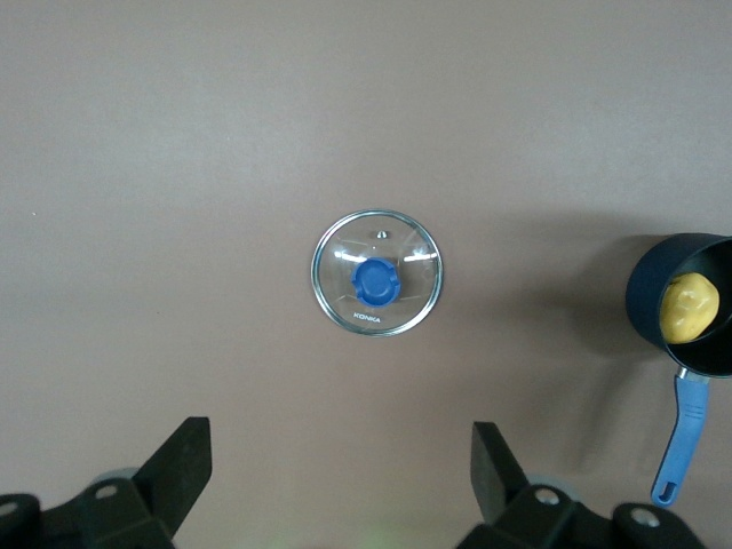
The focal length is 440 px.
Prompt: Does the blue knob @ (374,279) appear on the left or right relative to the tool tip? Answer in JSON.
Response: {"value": "right"}

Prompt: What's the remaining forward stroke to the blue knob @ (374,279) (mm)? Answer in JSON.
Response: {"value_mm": 379}

